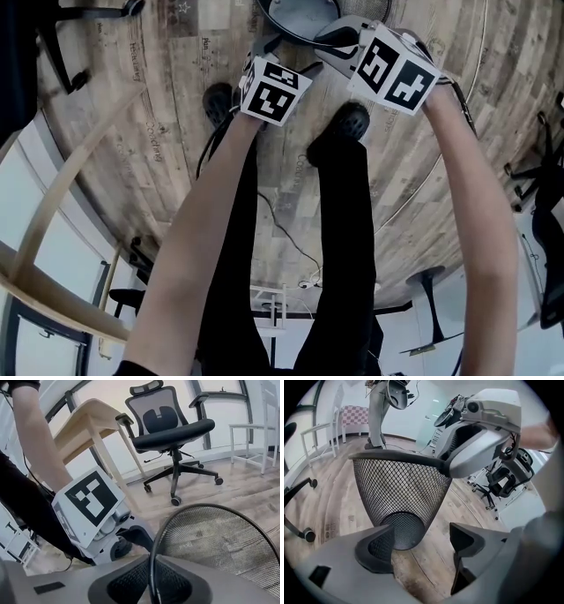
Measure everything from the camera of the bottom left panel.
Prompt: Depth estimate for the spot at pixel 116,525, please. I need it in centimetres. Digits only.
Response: 15.0

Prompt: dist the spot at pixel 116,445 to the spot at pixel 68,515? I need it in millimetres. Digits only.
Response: 1585

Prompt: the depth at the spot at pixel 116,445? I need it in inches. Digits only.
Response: 57.8

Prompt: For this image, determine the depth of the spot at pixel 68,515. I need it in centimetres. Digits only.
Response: 9.2

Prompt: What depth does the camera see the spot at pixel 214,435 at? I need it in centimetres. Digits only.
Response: 114.8

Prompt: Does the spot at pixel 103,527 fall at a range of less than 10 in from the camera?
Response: yes

